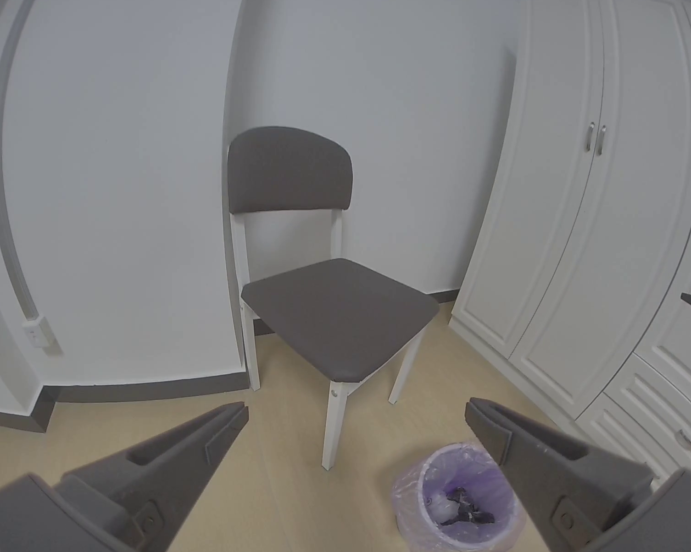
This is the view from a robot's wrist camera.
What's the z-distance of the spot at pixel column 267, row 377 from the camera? 81.4 centimetres
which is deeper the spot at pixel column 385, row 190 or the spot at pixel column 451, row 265 the spot at pixel column 451, row 265
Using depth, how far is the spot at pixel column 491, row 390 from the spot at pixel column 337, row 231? 91.4 centimetres
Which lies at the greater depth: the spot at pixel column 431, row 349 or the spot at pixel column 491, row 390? the spot at pixel column 431, row 349
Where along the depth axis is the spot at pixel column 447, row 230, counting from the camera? 121.6 centimetres
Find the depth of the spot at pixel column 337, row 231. 77.6 centimetres
